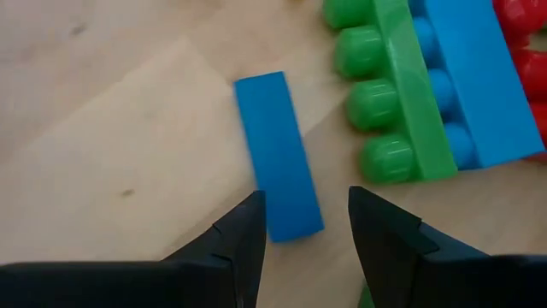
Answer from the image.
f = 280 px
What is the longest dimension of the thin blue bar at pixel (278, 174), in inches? 3.6 in
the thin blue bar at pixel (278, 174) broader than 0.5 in yep
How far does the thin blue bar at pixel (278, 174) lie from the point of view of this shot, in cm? 14.8 cm
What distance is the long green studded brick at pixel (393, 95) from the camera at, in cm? 14.4 cm
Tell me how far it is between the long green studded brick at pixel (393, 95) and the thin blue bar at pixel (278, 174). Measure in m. 0.073 m
